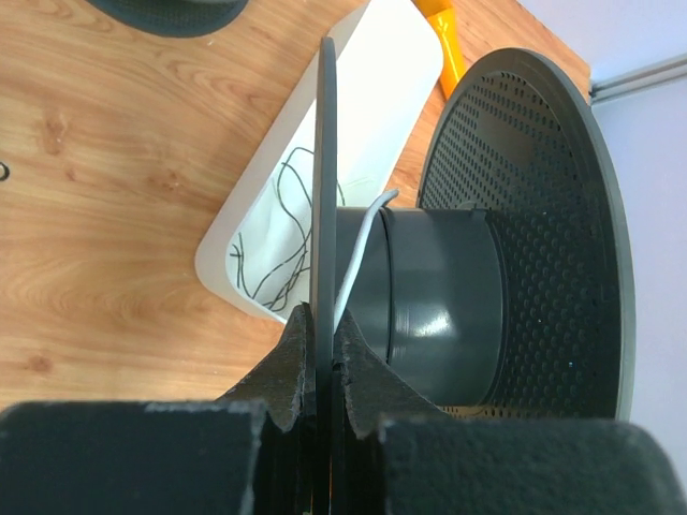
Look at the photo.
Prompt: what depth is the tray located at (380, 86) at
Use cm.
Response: That's 53.2 centimetres.

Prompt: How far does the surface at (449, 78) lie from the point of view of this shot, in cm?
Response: Close to 57.7 centimetres.

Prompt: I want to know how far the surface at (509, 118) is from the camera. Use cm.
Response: Somewhere near 16.0 centimetres.

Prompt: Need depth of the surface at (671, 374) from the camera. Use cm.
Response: Looks like 73.8 centimetres.

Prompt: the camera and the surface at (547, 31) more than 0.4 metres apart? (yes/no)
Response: Yes

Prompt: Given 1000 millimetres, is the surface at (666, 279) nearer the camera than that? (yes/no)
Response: Yes

